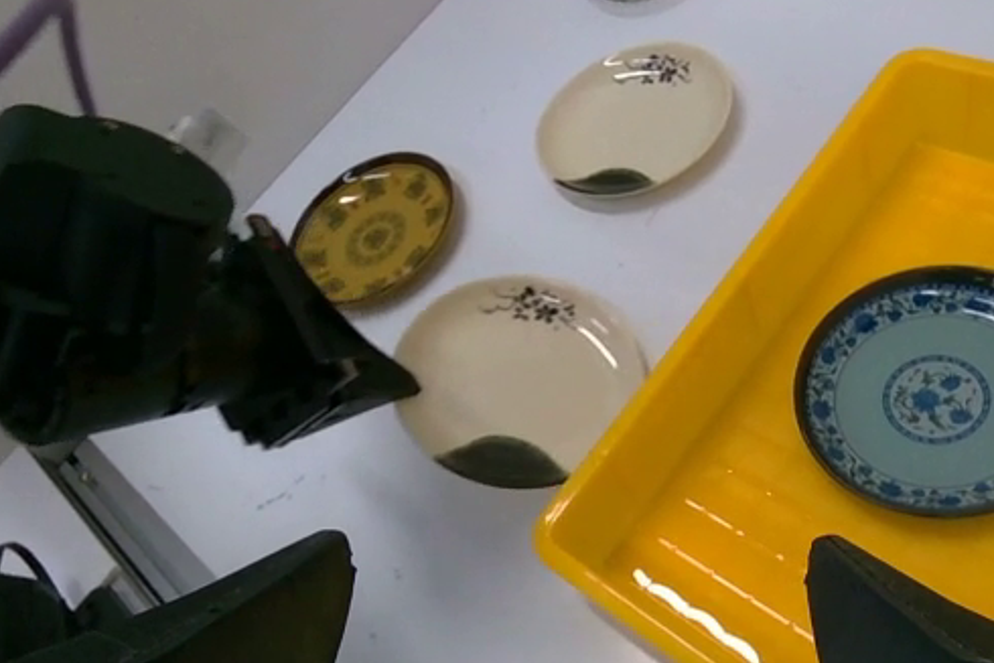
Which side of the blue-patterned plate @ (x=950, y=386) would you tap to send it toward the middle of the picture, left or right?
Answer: right
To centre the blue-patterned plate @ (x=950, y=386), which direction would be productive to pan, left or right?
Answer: right
